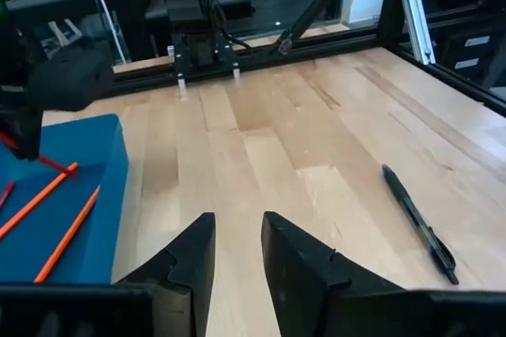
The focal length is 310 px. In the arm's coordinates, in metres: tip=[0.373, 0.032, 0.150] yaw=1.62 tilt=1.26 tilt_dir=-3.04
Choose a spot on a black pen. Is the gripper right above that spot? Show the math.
Black pen: pixel (443, 258)
Where the gripper would land: below the picture
Offset right in the picture ≈ 0.160 m
Offset up in the picture ≈ 0.076 m
Picture right, in the arm's axes = (cos(yaw), sin(yaw)) = (cos(1.62), sin(1.62)) = (-0.049, 0.999)
Picture up, in the arm's axes = (-sin(yaw), cos(yaw)) = (-0.999, -0.049)
Move = offset right × picture right + offset up × picture up = 0.160 × (-0.049, 0.999) + 0.076 × (-0.999, -0.049) = (-0.084, 0.156) m
Target = tip + move = (0.373, 0.032) + (-0.084, 0.156) = (0.289, 0.188) m
Distance to move = √((-0.084)² + 0.156²) = 0.177 m
Lined up (within 0.02 m)? 0.177 ≥ 0.02, so no
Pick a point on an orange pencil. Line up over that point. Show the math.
Orange pencil: pixel (69, 235)
Where the gripper would land: below the picture
Offset right in the picture ≈ -0.182 m
Offset up in the picture ≈ 0.138 m
Picture right, in the arm's axes = (cos(yaw), sin(yaw)) = (cos(1.62), sin(1.62)) = (-0.049, 0.999)
Picture up, in the arm's axes = (-sin(yaw), cos(yaw)) = (-0.999, -0.049)
Move = offset right × picture right + offset up × picture up = -0.182 × (-0.049, 0.999) + 0.138 × (-0.999, -0.049) = (-0.129, -0.189) m
Target = tip + move = (0.373, 0.032) + (-0.129, -0.189) = (0.244, -0.157) m
Distance to move = √((-0.129)² + (-0.189)²) = 0.229 m
Lined up before the move (within 0.02 m)? 0.229 ≥ 0.02, so no
